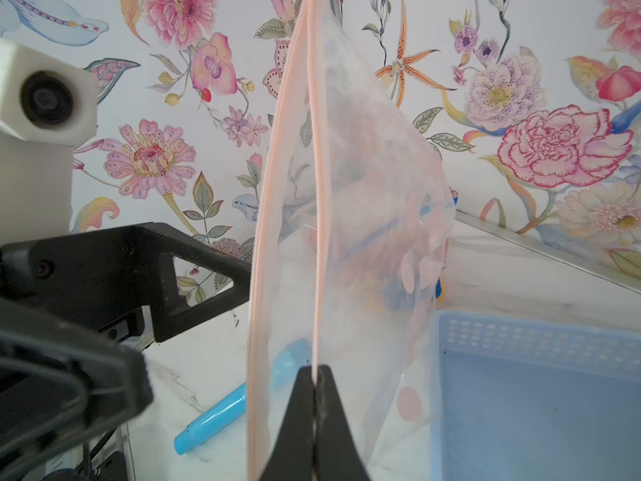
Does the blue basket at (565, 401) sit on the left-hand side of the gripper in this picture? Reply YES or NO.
NO

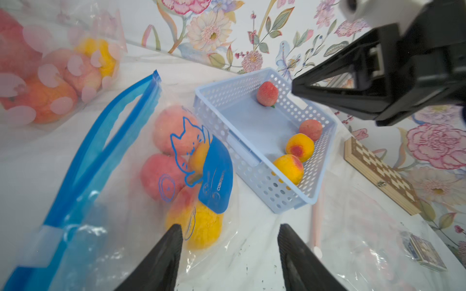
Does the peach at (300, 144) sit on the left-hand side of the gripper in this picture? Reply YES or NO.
NO

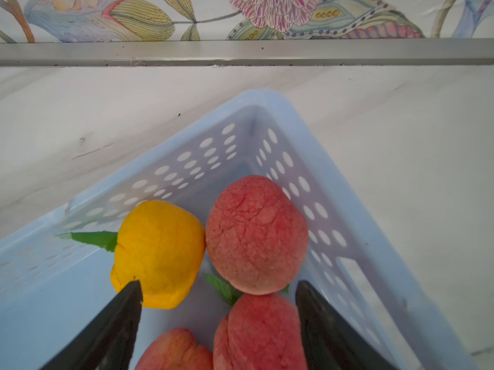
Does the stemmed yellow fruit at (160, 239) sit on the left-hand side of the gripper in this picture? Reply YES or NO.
YES

